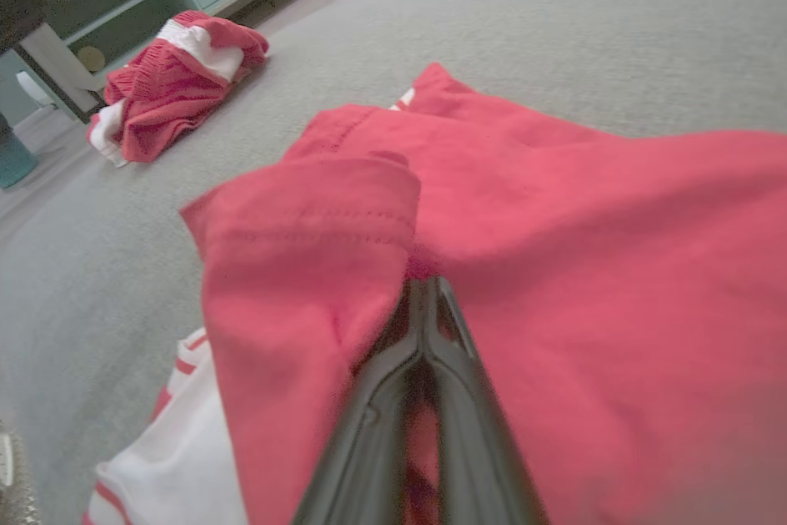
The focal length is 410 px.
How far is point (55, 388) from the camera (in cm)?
19.9
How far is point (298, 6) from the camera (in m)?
2.009
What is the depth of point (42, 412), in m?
0.195
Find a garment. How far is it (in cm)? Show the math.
Pixel: (167, 89)
Endpoints: (98, 149), (238, 24)
Span in pixels = sqrt((238 - 98)**2 + (149 - 24)**2) = 188 px
Physical span ~ 14.7 cm
Depth = focal length * physical span / span in pixels = 410 * 14.7 / 188 = 32.1 cm
